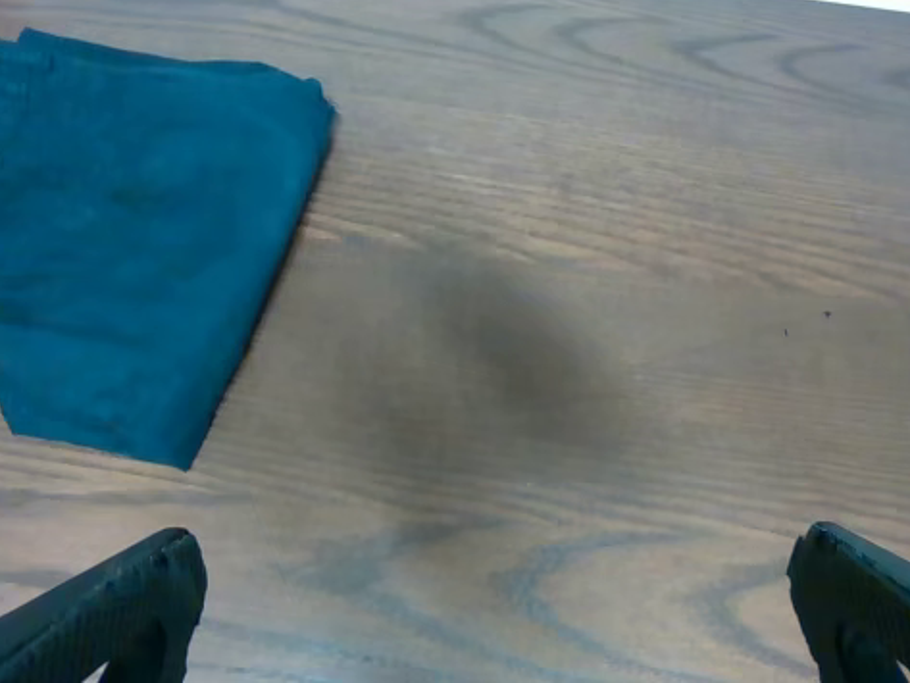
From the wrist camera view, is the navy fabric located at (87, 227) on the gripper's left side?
Yes.
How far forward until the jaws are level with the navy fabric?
Estimated 0.308 metres.
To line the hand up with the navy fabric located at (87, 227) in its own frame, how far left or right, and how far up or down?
Move 0.260 metres left and 0.037 metres down.
